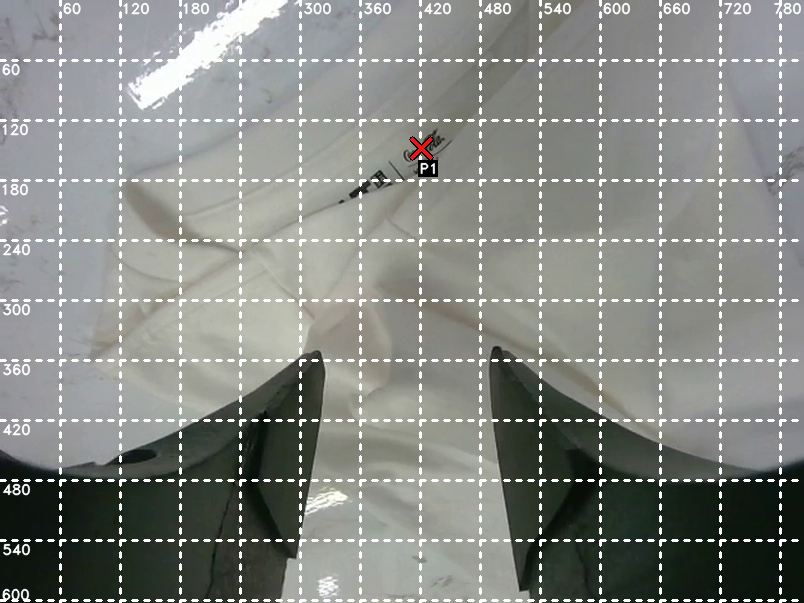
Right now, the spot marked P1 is 2.9 inches from the gripper tips.
